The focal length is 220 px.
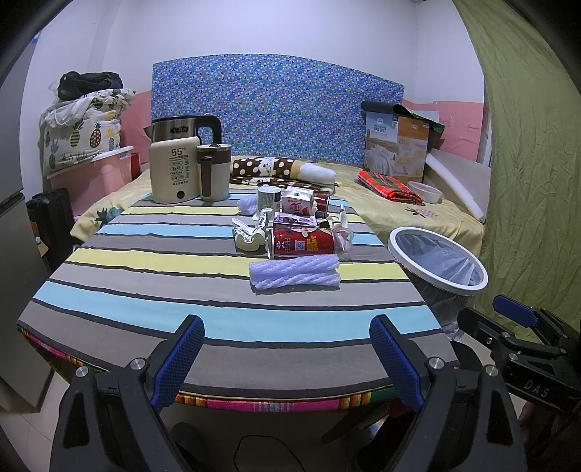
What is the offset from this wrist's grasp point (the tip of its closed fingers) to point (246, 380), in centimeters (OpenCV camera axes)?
(-3.4, 6.8, 3.0)

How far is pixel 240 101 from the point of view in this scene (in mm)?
1261

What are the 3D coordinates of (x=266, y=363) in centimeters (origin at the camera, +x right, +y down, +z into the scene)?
(-1.8, 9.4, 17.7)

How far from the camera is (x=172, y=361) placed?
0.240 feet

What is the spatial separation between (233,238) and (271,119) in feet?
4.477

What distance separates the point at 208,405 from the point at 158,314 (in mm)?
115

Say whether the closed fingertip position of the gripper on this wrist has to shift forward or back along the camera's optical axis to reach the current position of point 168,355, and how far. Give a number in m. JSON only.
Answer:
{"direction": "back", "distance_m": 0.056}

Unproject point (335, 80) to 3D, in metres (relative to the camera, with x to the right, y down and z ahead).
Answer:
(0.348, -1.273, 1.240)

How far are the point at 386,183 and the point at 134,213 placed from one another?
1.142 metres

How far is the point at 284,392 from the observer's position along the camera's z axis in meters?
0.155

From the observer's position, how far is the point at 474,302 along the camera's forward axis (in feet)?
1.046

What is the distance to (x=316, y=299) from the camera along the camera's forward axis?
10.10 inches

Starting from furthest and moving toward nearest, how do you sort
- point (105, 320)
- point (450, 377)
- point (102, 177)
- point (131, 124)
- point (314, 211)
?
1. point (131, 124)
2. point (102, 177)
3. point (314, 211)
4. point (105, 320)
5. point (450, 377)

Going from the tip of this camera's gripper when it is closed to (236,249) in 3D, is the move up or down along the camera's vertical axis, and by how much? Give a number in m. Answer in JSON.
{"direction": "up", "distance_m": 0.043}

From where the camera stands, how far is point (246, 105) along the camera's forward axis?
1.284m

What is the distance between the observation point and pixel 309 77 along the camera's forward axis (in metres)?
1.217

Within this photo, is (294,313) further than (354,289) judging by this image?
No

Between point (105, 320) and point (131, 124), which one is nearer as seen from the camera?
point (105, 320)

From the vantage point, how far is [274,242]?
282 mm

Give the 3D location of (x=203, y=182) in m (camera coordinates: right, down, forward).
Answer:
(-0.186, -0.159, 0.451)

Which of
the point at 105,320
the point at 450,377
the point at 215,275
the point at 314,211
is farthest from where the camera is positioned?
the point at 314,211

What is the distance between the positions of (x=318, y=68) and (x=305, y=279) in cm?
165.9

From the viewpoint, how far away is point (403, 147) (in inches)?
45.58

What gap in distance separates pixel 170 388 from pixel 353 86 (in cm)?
186.1

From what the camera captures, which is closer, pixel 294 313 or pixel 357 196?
pixel 294 313

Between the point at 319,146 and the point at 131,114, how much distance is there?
1.447 metres

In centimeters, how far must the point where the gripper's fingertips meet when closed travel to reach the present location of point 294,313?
10.8
